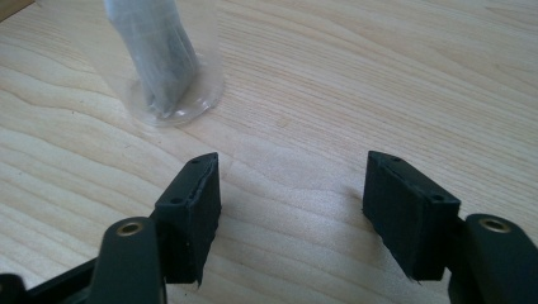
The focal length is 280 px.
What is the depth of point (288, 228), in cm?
10.3
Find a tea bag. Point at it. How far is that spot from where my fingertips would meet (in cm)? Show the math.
Where the fingertips would meet: at (290, 167), depth ≈ 11.2 cm
Tea bag: at (145, 19), depth ≈ 10.1 cm
Ahead = object depth - fingertip depth = 10.1 - 11.2 = -1.1 cm
Right of the fingertips ≈ -5.4 cm
Down from the fingertips ≈ -5.5 cm
Total distance = √(ahead² + right² + down²) = √((-1.1)² + (-5.4)² + (-5.5)²) = 7.8 cm
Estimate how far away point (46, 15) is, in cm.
17.4
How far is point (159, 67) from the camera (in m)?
0.116
